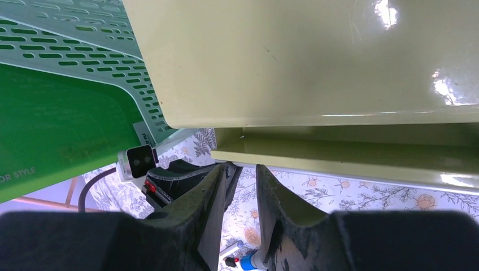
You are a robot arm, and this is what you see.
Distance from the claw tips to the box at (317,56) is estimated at 8.8 cm.
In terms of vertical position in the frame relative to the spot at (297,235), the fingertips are further up.
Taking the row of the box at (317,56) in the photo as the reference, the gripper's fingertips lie below it.
